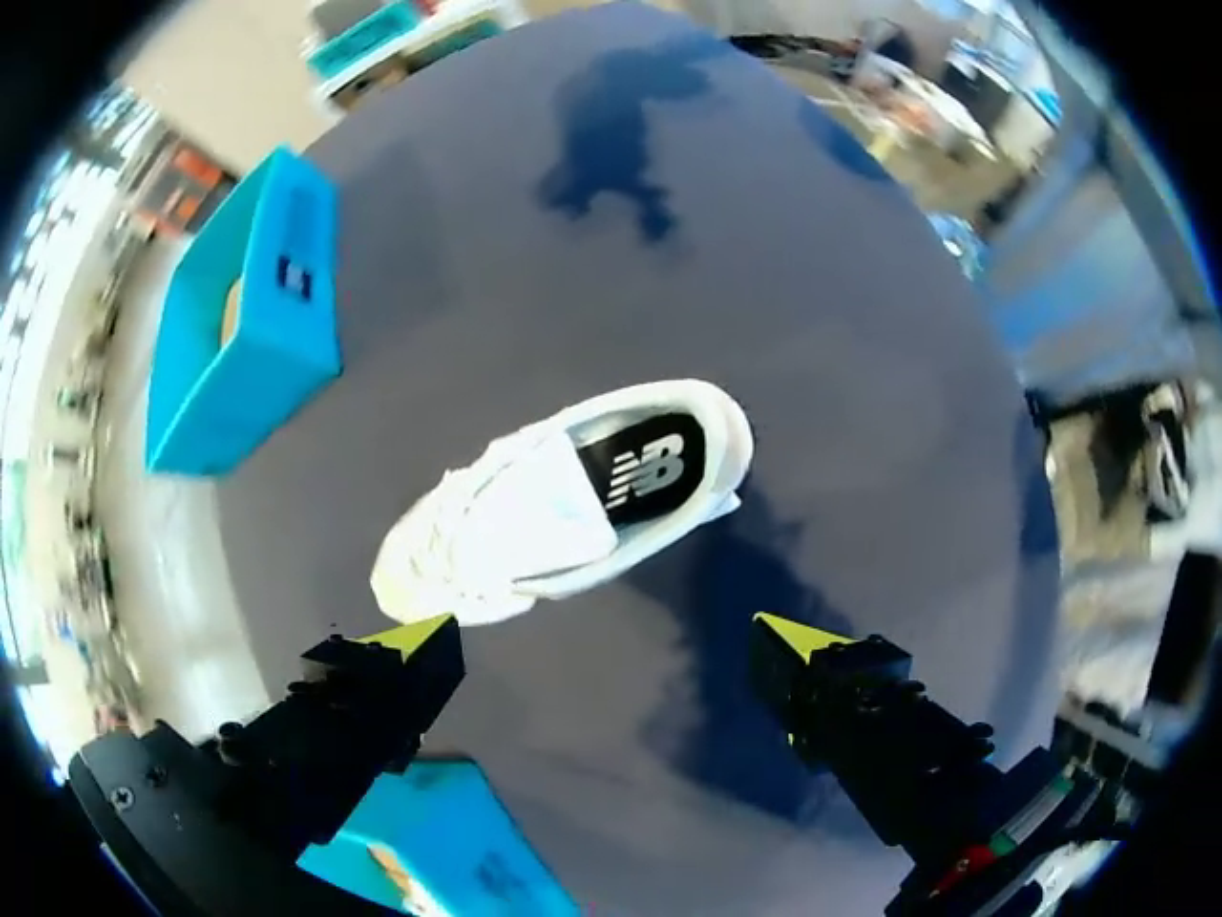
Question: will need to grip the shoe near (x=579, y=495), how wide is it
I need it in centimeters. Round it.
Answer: 9 centimeters

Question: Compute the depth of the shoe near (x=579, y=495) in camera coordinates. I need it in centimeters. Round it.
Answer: 20 centimeters

